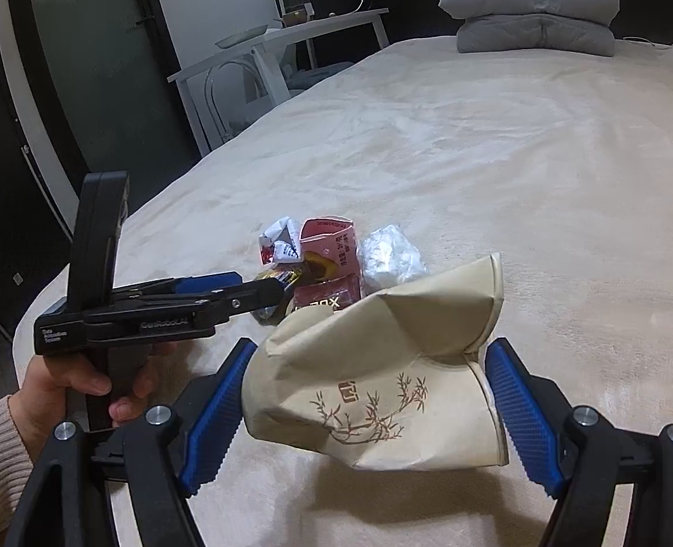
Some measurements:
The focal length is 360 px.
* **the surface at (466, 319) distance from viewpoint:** 102 millimeters
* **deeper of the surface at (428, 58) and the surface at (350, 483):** The surface at (428, 58)
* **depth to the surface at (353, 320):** 99 millimeters
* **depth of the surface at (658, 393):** 133 millimeters
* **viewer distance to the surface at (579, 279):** 212 millimeters
